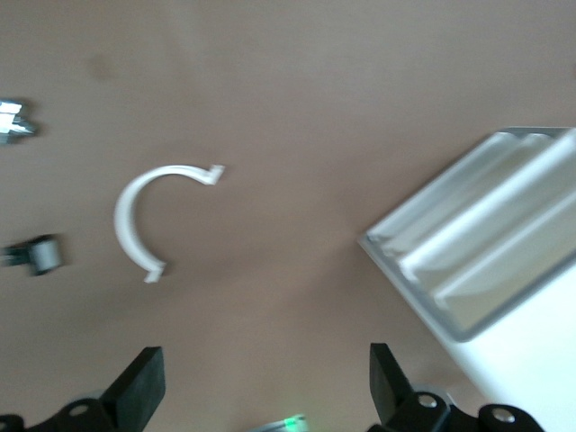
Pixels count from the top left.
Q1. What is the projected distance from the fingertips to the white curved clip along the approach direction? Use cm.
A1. roughly 33.2 cm

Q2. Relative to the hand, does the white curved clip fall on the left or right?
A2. left

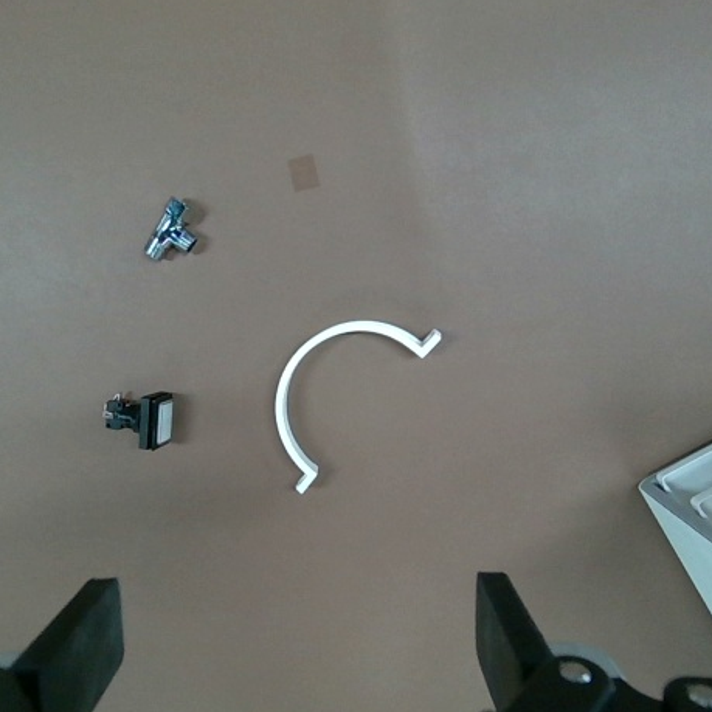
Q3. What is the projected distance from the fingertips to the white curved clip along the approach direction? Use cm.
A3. roughly 40.4 cm

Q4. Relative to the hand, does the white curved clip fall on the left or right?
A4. right

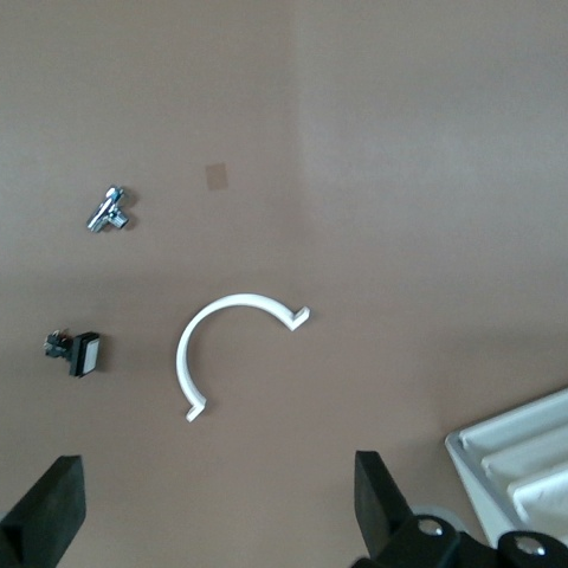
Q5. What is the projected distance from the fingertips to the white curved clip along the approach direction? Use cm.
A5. roughly 38.6 cm

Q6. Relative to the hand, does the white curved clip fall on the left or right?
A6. right

